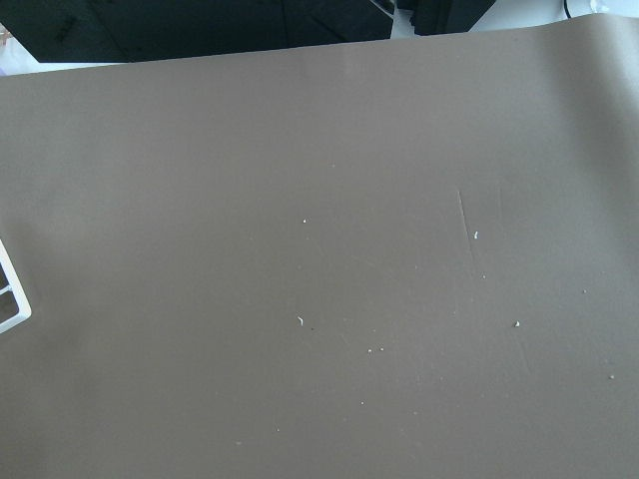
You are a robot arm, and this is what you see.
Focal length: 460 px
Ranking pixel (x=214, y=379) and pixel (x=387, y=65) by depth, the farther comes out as pixel (x=387, y=65).
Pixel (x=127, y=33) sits 47.8 cm from the camera.
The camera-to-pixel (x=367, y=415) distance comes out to 36.3 cm.
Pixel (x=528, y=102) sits 43.2 cm from the camera.
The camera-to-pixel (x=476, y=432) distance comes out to 35.8 cm.
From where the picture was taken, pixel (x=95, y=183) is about 42.1 cm away.
